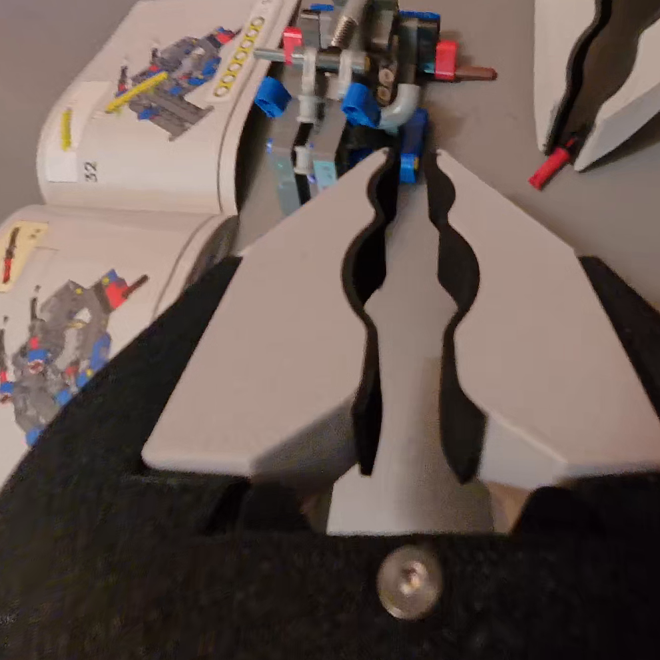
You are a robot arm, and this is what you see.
By how much does the camera's distance to pixel <162, 259> exceed its distance to pixel <276, 274> (inches)? By about 4.7 inches.
How far is pixel <242, 144> from where the picture was taken (inches)? That's 9.3 inches.
Pixel <42, 449> — depth (inches)? Maybe 3.0 inches.
Distance of pixel <185, 55> from the lens (inches)? 10.0 inches, roughly.
Need the camera-distance difference: pixel <4, 154> minus pixel <169, 365>. Give it in inches. 8.3 inches, approximately.
